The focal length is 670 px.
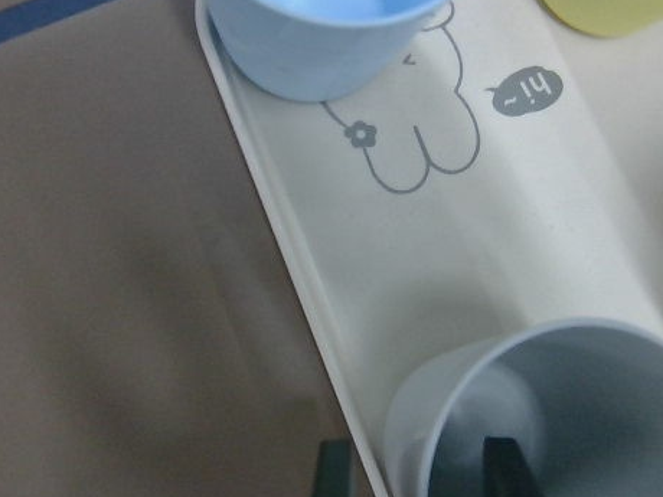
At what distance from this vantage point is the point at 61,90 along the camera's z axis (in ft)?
0.697

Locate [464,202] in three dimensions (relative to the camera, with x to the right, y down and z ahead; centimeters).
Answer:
(4.6, -1.6, 22.7)

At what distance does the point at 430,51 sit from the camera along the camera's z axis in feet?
0.757

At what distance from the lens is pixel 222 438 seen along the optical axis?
208 millimetres

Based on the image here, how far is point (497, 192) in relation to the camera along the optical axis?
22.9 cm

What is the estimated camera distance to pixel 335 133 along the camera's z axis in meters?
0.224

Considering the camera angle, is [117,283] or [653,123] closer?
[117,283]

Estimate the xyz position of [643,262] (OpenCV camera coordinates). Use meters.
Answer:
(0.111, 0.005, 0.232)

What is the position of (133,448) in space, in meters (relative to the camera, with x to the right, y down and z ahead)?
(-0.059, 0.060, 0.204)

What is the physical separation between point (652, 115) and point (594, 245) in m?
0.055

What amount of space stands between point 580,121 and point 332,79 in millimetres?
100

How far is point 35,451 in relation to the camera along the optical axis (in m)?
0.200

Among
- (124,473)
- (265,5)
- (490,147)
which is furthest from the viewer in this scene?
(490,147)

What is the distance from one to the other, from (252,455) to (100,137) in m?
0.110

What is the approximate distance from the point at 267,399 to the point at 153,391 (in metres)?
0.034

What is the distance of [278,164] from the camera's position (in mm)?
220

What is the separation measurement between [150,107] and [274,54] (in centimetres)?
6.3

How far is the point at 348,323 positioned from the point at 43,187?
0.103 m

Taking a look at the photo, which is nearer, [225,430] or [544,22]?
[225,430]

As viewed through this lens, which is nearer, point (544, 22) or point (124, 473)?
point (124, 473)

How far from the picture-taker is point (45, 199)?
0.684ft

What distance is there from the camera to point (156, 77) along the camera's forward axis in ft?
0.712

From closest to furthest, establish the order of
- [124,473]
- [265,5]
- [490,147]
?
[265,5] < [124,473] < [490,147]
